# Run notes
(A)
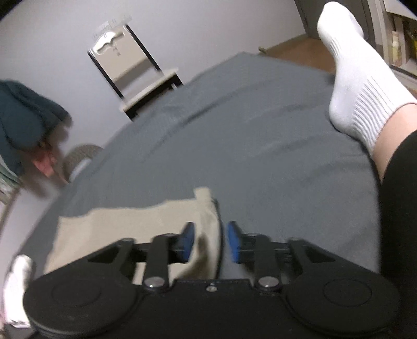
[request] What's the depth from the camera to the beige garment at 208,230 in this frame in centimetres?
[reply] About 16.0 centimeters
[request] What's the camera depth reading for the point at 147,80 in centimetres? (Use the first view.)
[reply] About 121.5 centimeters
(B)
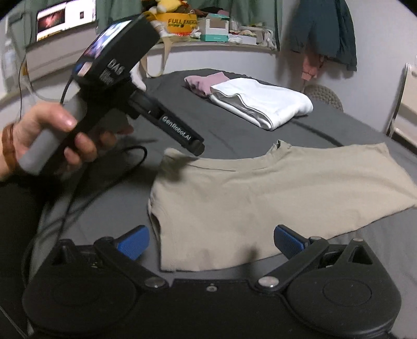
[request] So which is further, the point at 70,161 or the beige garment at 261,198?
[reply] The beige garment at 261,198
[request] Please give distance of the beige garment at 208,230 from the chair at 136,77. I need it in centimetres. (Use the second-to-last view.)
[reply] About 146.8 centimeters
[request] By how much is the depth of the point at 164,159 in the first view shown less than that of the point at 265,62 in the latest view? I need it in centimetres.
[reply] 91.7 centimeters
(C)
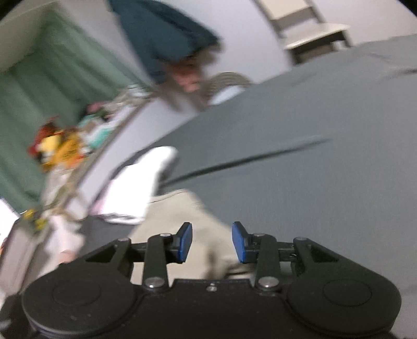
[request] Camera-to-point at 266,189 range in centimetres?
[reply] About 23.6 centimeters
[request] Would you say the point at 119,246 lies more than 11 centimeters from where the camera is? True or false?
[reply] False
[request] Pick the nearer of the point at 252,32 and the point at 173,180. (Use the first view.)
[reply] The point at 173,180
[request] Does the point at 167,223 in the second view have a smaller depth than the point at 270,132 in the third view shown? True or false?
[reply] True
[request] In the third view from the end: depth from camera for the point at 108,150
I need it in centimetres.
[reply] About 42.8 centimeters
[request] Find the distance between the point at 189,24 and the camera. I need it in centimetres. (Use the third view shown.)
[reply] About 105.1 centimeters
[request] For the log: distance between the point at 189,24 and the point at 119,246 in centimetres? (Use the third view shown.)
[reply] About 150.5 centimeters
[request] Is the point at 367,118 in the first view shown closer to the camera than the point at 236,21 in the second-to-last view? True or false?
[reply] True
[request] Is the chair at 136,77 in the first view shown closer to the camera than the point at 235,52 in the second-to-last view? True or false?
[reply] False
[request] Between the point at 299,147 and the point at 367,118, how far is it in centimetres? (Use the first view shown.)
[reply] About 8.0 centimeters
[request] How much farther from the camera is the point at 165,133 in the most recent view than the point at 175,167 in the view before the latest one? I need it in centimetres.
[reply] 112.1 centimeters
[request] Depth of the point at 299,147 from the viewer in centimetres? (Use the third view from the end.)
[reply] About 18.7 centimeters
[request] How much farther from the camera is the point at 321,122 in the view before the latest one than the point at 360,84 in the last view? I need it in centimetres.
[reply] 20.7 centimeters
